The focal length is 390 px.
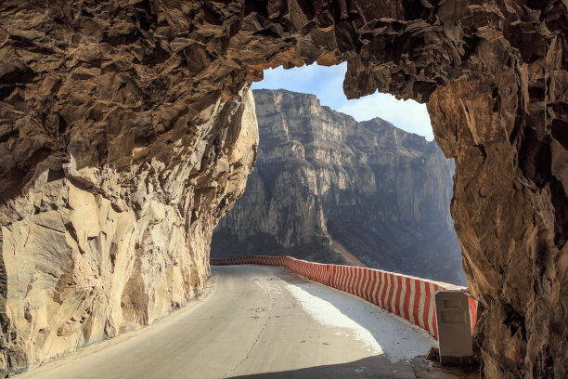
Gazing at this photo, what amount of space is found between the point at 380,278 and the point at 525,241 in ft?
26.5

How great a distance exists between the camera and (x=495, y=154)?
5.55 m

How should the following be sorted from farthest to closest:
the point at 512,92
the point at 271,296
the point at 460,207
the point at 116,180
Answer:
the point at 271,296
the point at 116,180
the point at 460,207
the point at 512,92

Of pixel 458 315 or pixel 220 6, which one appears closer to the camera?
pixel 220 6

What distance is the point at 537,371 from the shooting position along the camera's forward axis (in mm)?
3572

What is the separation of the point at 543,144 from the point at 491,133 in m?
2.08

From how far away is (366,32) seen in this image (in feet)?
15.4

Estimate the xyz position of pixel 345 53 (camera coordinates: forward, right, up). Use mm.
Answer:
(5316, 849, 1871)

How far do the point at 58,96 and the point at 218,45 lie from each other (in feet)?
9.92

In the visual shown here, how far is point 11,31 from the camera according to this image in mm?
4758

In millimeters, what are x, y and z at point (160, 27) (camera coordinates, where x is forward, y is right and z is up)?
(4984, -1599, 2090)

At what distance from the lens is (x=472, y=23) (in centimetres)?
409

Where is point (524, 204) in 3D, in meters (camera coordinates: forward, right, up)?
(4.80, 2.99, -0.19)

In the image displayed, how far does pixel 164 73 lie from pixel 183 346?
5450 mm

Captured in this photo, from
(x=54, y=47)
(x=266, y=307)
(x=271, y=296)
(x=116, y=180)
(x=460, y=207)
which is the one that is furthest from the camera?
(x=271, y=296)

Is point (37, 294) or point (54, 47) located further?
point (37, 294)

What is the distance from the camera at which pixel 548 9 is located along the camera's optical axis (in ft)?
10.4

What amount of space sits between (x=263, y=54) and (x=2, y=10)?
325cm

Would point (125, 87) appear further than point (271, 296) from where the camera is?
No

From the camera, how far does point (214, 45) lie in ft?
18.0

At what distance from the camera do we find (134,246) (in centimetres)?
1088

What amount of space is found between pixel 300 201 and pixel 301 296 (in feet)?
199

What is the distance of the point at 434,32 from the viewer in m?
4.72
